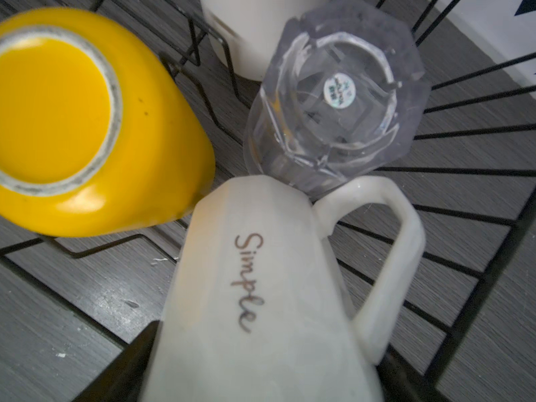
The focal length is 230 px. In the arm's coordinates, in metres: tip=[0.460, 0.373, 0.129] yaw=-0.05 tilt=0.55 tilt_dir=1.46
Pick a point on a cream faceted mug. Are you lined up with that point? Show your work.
Cream faceted mug: at (257, 296)
Spot straight below the gripper: (257, 274)
Error right in the image ≈ -0.002 m
Error up in the image ≈ 0.024 m, ignoring height (the point only appears below the landing spot because of the viewpoint)
Image right, in the arm's axes = (cos(yaw), sin(yaw)) = (cos(-0.05), sin(-0.05)) = (0.999, -0.050)
Image up, in the arm's axes = (-sin(yaw), cos(yaw)) = (0.050, 0.999)
Move = error right × image right + error up × image up = -0.002 × (0.999, -0.050) + 0.024 × (0.050, 0.999) = (-0.001, 0.024) m
New position = tip + move = (0.460, 0.373) + (-0.001, 0.024) = (0.459, 0.397) m
Distance to move = √((-0.001)² + 0.024²) = 0.024 m
Lined up (within 0.02 m)? 0.024 ≥ 0.02, so no
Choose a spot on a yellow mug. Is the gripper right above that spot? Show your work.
Yellow mug: at (55, 118)
Spot straight below the gripper: (257, 274)
Error right in the image ≈ -0.064 m
Error up in the image ≈ 0.072 m
Image right, in the arm's axes = (cos(yaw), sin(yaw)) = (cos(-0.05), sin(-0.05)) = (0.999, -0.050)
Image up, in the arm's axes = (-sin(yaw), cos(yaw)) = (0.050, 0.999)
Move = error right × image right + error up × image up = -0.064 × (0.999, -0.050) + 0.072 × (0.050, 0.999) = (-0.060, 0.075) m
New position = tip + move = (0.460, 0.373) + (-0.060, 0.075) = (0.400, 0.448) m
Distance to move = √((-0.060)² + 0.075²) = 0.096 m
Lined up (within 0.02 m)? 0.096 ≥ 0.02, so no
